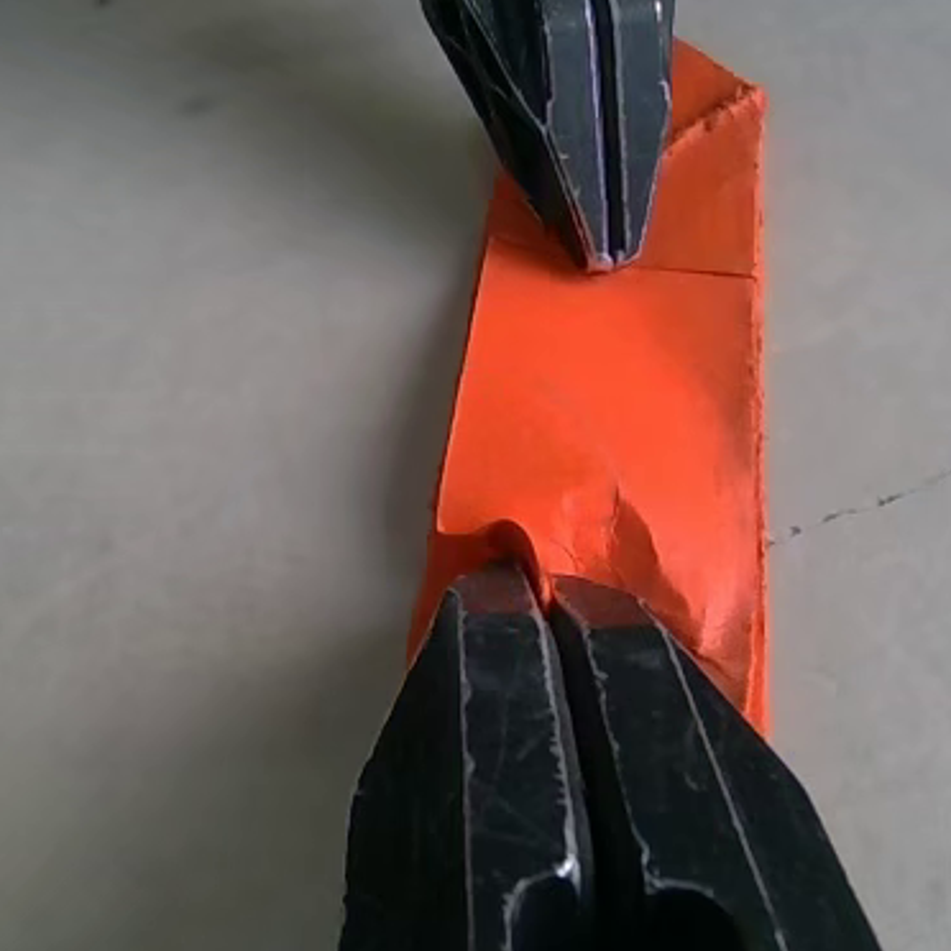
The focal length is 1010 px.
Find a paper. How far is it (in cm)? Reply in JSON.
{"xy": [609, 423], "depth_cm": 11.9}
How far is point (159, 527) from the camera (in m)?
0.117
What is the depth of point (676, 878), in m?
0.060
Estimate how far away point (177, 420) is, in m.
0.125
